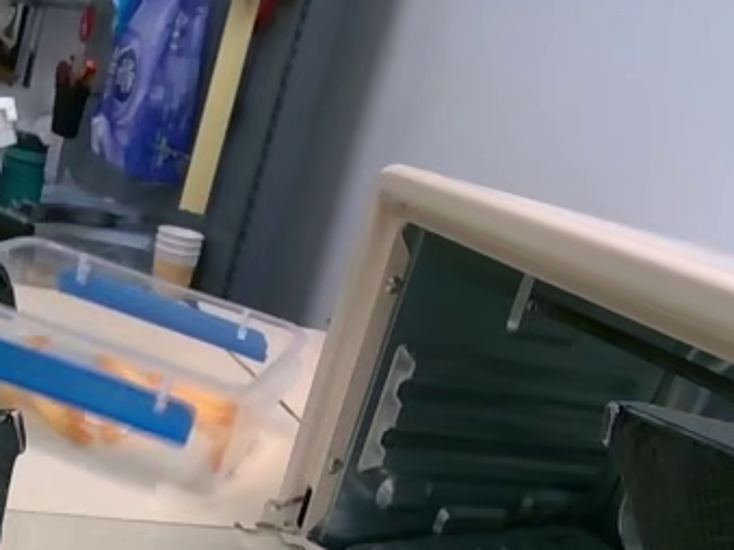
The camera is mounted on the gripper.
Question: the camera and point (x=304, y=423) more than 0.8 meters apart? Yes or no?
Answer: No.

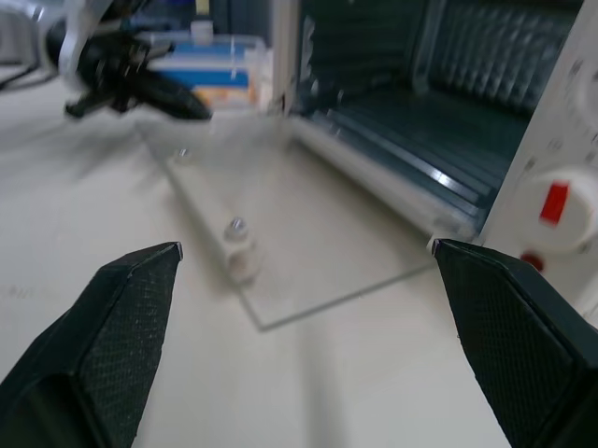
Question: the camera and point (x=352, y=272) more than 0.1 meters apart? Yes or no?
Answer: Yes.

